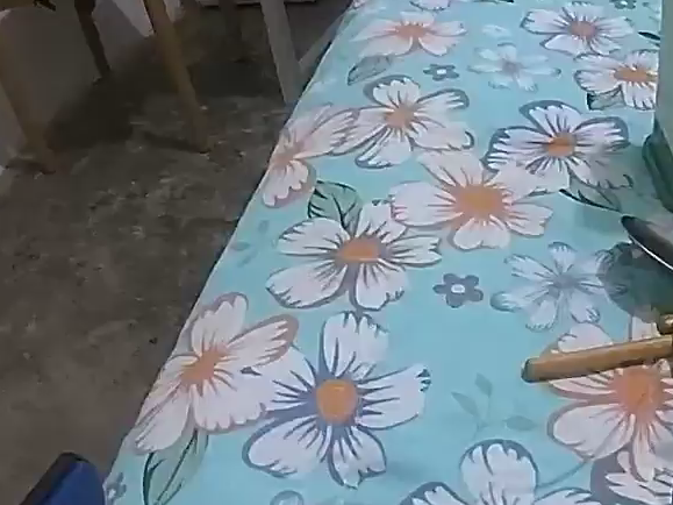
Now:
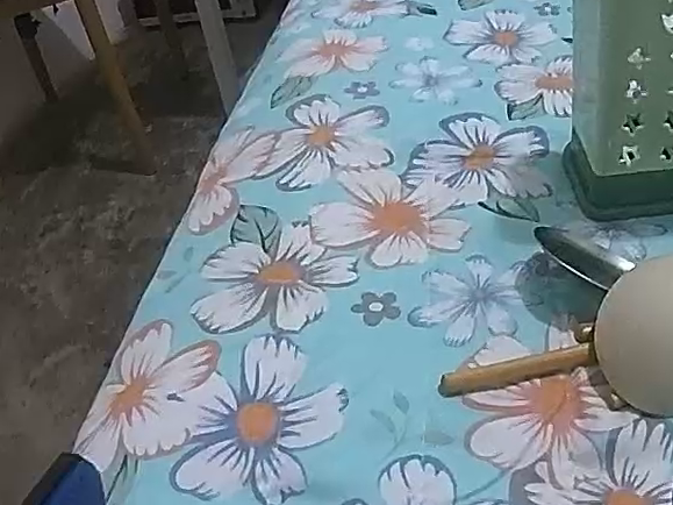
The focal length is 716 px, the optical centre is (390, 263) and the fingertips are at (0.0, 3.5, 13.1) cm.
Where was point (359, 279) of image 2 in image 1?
[441, 260]
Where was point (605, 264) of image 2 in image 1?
out of view
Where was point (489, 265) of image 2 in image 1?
[572, 253]
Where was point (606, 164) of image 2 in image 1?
out of view
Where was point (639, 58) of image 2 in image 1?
out of view
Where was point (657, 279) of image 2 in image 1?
out of view
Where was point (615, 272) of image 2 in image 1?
out of view
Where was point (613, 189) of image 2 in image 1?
out of view
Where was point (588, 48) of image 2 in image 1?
out of view
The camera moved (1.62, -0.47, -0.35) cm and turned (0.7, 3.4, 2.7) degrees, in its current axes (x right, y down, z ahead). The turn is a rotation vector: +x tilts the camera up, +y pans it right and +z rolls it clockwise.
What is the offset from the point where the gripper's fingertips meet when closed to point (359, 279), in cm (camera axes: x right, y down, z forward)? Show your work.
Match in image 1: (441, 260)
Lens distortion: small
Without the rotation = (441, 260) rotated by (-0.7, -3.4, -2.7) degrees = (398, 267)
Shift in x = 398 - 359 = 39 px
Pixels from centre = 398 - 390 = 8 px
Depth = (focal length · move right - pixels from centre · move ahead) / shift = (716 · 1.62 - 8 · (-0.35)) / 39 = (1159.92 - (-2.8)) / 39 = 1162.72 / 39 = 29.8 cm
Right of the camera = (x - centre x) · depth / focal length = (359 - 390) · 29.8 / 716 = -1.3 cm
Down from the camera = (y - centre y) · depth / focal length = (279 - 263) · 29.8 / 716 = 0.7 cm
Offset = (right, down, depth) - fingertips = (-1.3, 0.7, 29.8) - (0.0, 3.5, 13.1) = (-1.3, -2.8, 16.7) cm
If I closed now, would that point be between the fingertips? no
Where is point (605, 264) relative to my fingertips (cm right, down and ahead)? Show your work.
Match in image 1: out of view, so can't triangulate
Estimated depth ≈ 27.4 cm
Right of the camera ≈ 8.5 cm
Down from the camera ≈ 0.0 cm
Offset = (right, down, depth) - fingertips = (8.5, 0.0, 27.4) - (0.0, 3.5, 13.1) = (8.5, -3.5, 14.3) cm
If I closed now, would that point be between the fingertips? no
